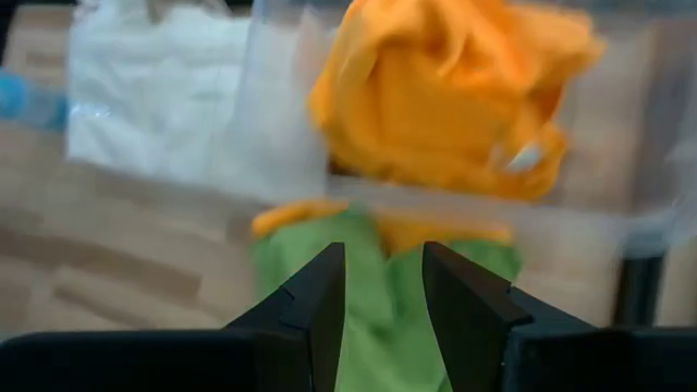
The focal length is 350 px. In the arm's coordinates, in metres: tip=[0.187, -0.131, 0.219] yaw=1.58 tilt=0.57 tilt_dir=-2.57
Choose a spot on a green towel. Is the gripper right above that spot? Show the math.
Green towel: pixel (376, 284)
Going straight down, the gripper lands at: (448, 246)
Gap right in the image ~ -0.050 m
Gap up in the image ~ -0.030 m
Image right, in the arm's axes = (cos(yaw), sin(yaw)) = (cos(1.58), sin(1.58)) = (-0.009, 1.000)
Image up, in the arm's axes = (-sin(yaw), cos(yaw)) = (-1.000, -0.009)
Move = gap right * image right + gap up * image up = -0.050 * (-0.009, 1.000) + (-0.030) * (-1.000, -0.009) = (0.030, -0.050) m
New position = tip + move = (0.187, -0.131) + (0.030, -0.050) = (0.217, -0.181) m
Length of the move = sqrt(0.030**2 + (-0.050)**2) = 0.058 m
Lined up (within 0.02 m)? 0.058 >= 0.02, so no
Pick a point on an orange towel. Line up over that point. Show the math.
Orange towel: pixel (457, 87)
Going straight down, the gripper lands at: (448, 246)
Gap right in the image ~ 0.018 m
Gap up in the image ~ 0.093 m
Image right, in the arm's axes = (cos(yaw), sin(yaw)) = (cos(1.58), sin(1.58)) = (-0.009, 1.000)
Image up, in the arm's axes = (-sin(yaw), cos(yaw)) = (-1.000, -0.009)
Move = gap right * image right + gap up * image up = 0.018 * (-0.009, 1.000) + 0.093 * (-1.000, -0.009) = (-0.093, 0.017) m
New position = tip + move = (0.187, -0.131) + (-0.093, 0.017) = (0.094, -0.114) m
Length of the move = sqrt((-0.093)**2 + 0.017**2) = 0.095 m
Already lined up (within 0.02 m)? 0.095 >= 0.02, so no
